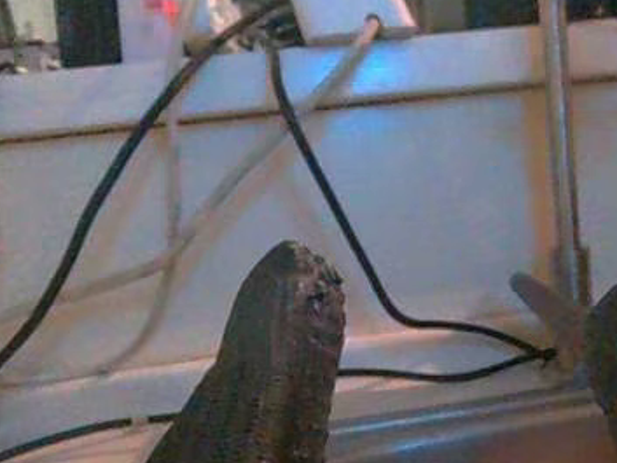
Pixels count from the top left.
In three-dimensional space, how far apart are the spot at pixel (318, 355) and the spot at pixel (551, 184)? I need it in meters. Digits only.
0.402
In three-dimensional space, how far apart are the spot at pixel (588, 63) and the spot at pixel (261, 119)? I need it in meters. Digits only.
0.227
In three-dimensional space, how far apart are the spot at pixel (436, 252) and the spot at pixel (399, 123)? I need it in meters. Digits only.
0.094
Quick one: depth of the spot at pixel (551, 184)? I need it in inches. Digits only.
17.9
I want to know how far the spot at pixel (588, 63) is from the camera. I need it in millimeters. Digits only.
470
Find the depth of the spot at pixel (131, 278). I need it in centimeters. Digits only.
49.0
